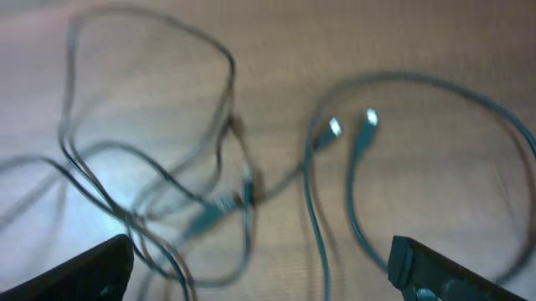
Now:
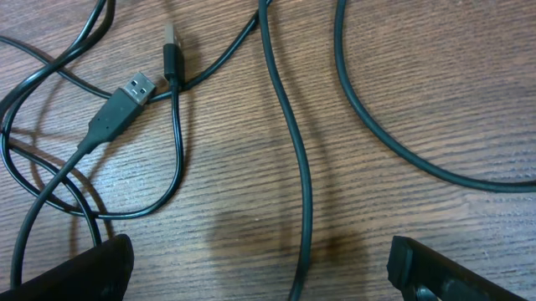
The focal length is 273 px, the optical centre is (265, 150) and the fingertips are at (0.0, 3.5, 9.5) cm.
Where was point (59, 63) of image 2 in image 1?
[170, 176]
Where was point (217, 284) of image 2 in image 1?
out of view
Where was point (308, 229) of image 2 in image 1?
out of view
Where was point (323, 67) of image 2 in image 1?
[339, 204]
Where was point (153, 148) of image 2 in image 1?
[228, 241]
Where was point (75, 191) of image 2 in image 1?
[173, 262]
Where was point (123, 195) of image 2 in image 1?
[205, 270]
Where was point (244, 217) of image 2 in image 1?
[285, 294]
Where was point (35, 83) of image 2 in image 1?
[155, 188]
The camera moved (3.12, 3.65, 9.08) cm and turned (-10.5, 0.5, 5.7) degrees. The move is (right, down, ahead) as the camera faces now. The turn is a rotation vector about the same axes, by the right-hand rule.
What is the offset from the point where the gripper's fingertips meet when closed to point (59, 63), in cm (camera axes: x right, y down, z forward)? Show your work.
In image 1: (170, 176)
Lens distortion: small
Corrected for the turn = (170, 176) rotated by (10.5, -0.5, -5.7) degrees = (168, 135)
Parallax in x = 168 - 59 = 109 px
Pixels from centre = 168 - 265 = -97 px
Depth = (focal length · move right - pixels from centre · move ahead) / parallax = (273 · 3.12 - (-97) · 9.08) / 109 = (851.76 - (-880.76)) / 109 = 1732.52 / 109 = 15.9 cm
Right of the camera ≈ -12.2 cm
Down from the camera ≈ -5.1 cm
Offset = (right, down, depth) - fingertips = (-12.2, -5.1, 15.9) - (0.0, 3.5, 9.5) = (-12.2, -8.6, 6.4) cm
Is that point where the fingertips would close? no
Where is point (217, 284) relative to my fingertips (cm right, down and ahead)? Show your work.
In image 1: out of view, so can't triangulate
Depth ≈ 12.2 cm
Right of the camera = (x - centre x) · depth / focal length = (217 - 265) · 12.2 / 273 = -2.1 cm
Down from the camera = (y - centre y) · depth / focal length = (284 - 150) · 12.2 / 273 = 6.0 cm
Offset = (right, down, depth) - fingertips = (-2.1, 6.0, 12.2) - (0.0, 3.5, 9.5) = (-2.1, 2.5, 2.7) cm
Is that point where the fingertips would close? no
